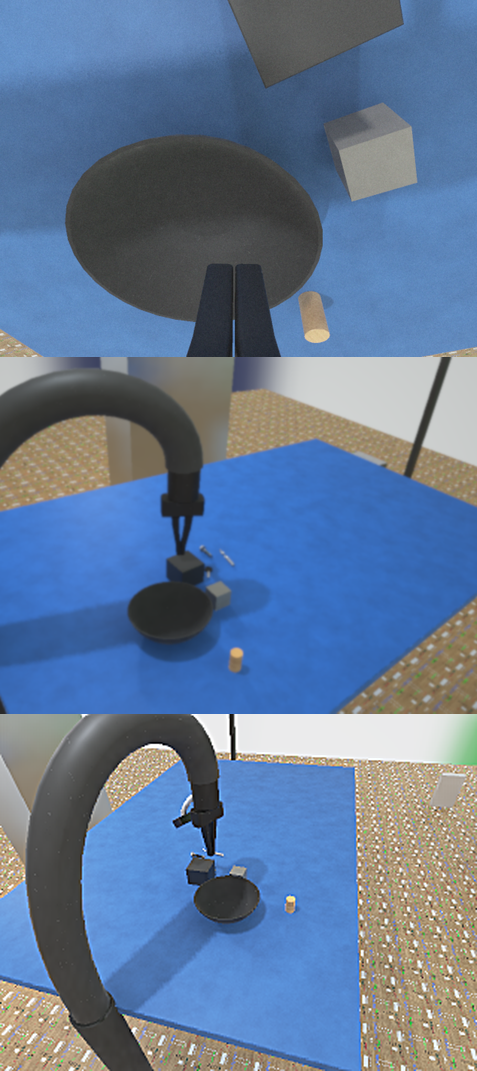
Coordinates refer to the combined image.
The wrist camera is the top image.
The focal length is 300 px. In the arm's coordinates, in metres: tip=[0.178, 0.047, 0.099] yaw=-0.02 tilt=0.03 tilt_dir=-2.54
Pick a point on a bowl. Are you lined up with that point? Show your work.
Bowl: at (190, 221)
Spot straight below the gripper: (238, 148)
Gap right in the image ≈ -0.045 m
Gap up in the image ≈ -0.102 m
Image right, in the arm's axes = (cos(yaw), sin(yaw)) = (cos(-0.02), sin(-0.02)) = (1.000, -0.020)
Image up, in the arm's axes = (-sin(yaw), cos(yaw)) = (0.020, 1.000)
Move = gap right × image right + gap up × image up = -0.045 × (1.000, -0.020) + (-0.102) × (0.020, 1.000) = (-0.047, -0.101) m
Goal = tip + move = (0.178, 0.047) + (-0.047, -0.101) = (0.131, -0.054) m
Length of the move = √((-0.047)² + (-0.101)²) = 0.111 m
Lined up (within 0.02 m)? 0.111 ≥ 0.02, so no
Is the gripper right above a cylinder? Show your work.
Cylinder: at (313, 317)
Spot straight below the gripper: (238, 148)
Gap right in the image ≈ 0.080 m
Gap up in the image ≈ -0.204 m
Image right, in the arm's axes = (cos(yaw), sin(yaw)) = (cos(-0.02), sin(-0.02)) = (1.000, -0.020)
Image up, in the arm's axes = (-sin(yaw), cos(yaw)) = (0.020, 1.000)
Move = gap right × image right + gap up × image up = 0.080 × (1.000, -0.020) + (-0.204) × (0.020, 1.000) = (0.076, -0.206) m
Goal = tip + move = (0.178, 0.047) + (0.076, -0.206) = (0.254, -0.159) m
Length of the move = √(0.076² + (-0.206)²) = 0.220 m
Lined up (within 0.02 m)? 0.220 ≥ 0.02, so no
